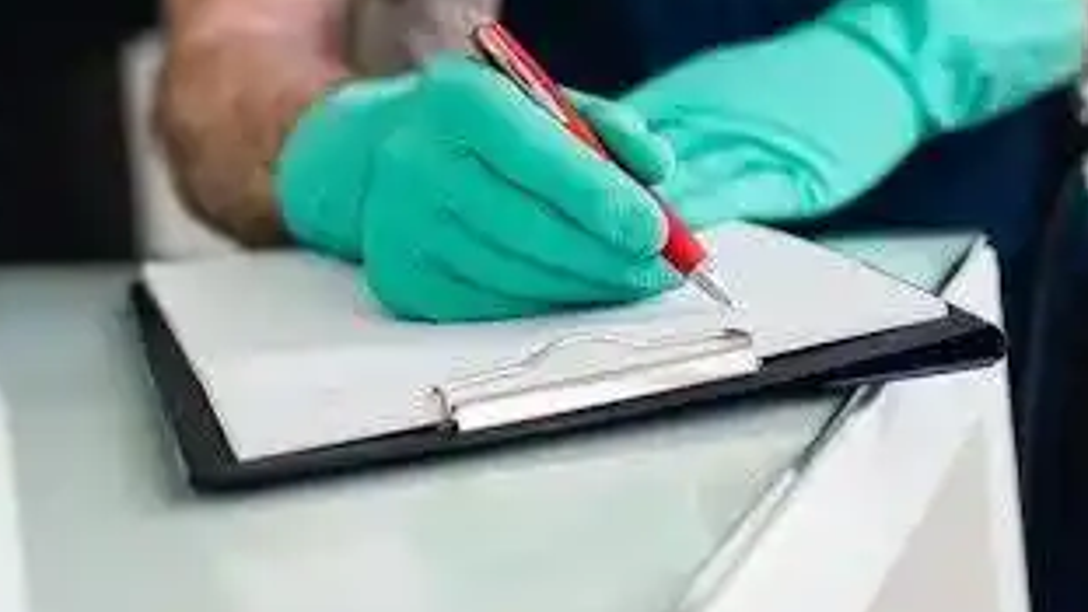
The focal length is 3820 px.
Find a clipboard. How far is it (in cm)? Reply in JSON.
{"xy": [557, 393], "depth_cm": 108.3}
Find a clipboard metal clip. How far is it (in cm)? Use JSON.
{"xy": [592, 375], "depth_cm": 108.6}
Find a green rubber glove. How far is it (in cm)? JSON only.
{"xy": [869, 82], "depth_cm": 139.9}
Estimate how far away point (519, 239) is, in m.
1.160
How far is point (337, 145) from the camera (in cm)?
131.4
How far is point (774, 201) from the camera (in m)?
1.342
